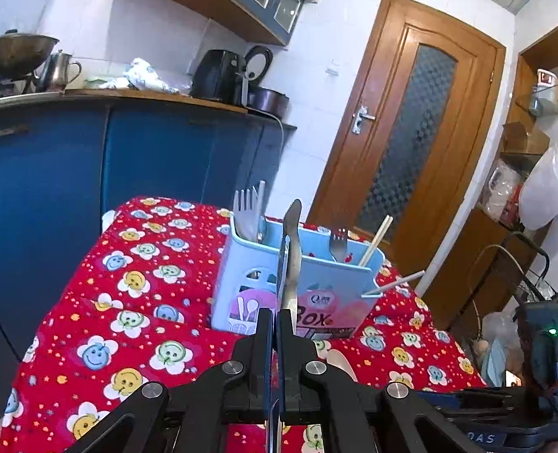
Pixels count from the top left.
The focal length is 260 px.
Is the camera closer to the wooden door near x=409, y=150 than to the metal spoon near x=290, y=251? Yes or no? -> no
Judging from the image, how far is point x=354, y=77 from the light-blue utensil box near x=325, y=289? Round it. -> 60 in
how far between the wooden door near x=409, y=150 and the metal spoon near x=290, y=251
Round it. -> 59 in
Give an estimate of the distance between point x=451, y=129 and point x=277, y=100. Round it. -> 41 in
Along the viewing direction, how far away is the light-blue utensil box near x=325, y=289? Round it. -> 10 in
